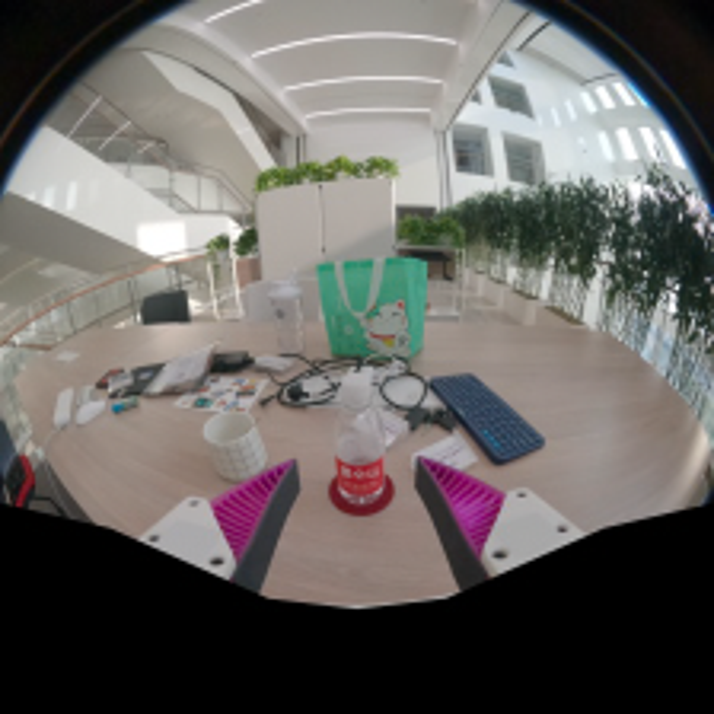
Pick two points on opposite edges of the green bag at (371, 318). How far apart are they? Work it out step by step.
Real size: about 22.1 cm
Edge pixels: (371, 262), (371, 352)
Apparent size = 352 - 262 = 90 px
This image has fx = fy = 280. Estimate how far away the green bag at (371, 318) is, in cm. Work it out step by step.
Depth = focal length * real size / apparent size = 280 * 22.1 / 90 = 68.8 cm
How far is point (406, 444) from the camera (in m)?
0.437
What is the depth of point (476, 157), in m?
5.136
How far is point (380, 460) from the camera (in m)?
0.320
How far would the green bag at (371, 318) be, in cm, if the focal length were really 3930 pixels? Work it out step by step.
Depth = focal length * real size / apparent size = 3930 * 22.1 / 90 = 965.0 cm
